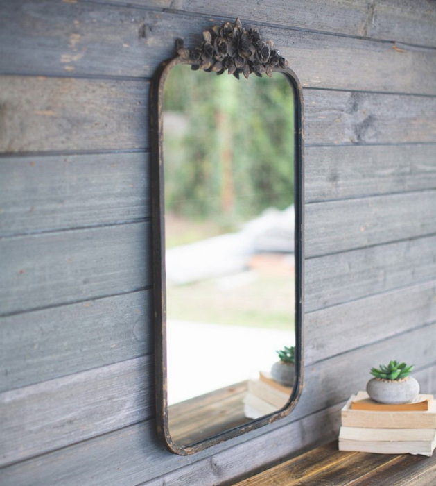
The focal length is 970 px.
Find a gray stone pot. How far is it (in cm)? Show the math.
Position in the image: (393, 390)
Edge pixels: (367, 390), (419, 390)
Apparent size = 419 - 367 = 52 px
Physical size ≈ 11.0 cm
Distance = focal length · physical size / apparent size = 970 · 11.0 / 52 = 205.2 cm
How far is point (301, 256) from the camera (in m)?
2.008
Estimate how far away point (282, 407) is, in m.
2.004
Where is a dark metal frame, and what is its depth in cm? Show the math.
Position in the image: (161, 260)
Edge pixels: (195, 63), (214, 443)
Apparent size = √((214 - 195)² + (443 - 63)²) = 380 px
Physical size ≈ 69.7 cm
Distance = focal length · physical size / apparent size = 970 · 69.7 / 380 = 177.9 cm
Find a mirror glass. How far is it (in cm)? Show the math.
Position in the image: (229, 250)
Edge pixels: (224, 431), (229, 76)
Apparent size = √((229 - 224)² + (431 - 76)²) = 355 px
Physical size ≈ 73.9 cm
Distance = focal length · physical size / apparent size = 970 · 73.9 / 355 = 201.9 cm
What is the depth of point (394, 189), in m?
2.221
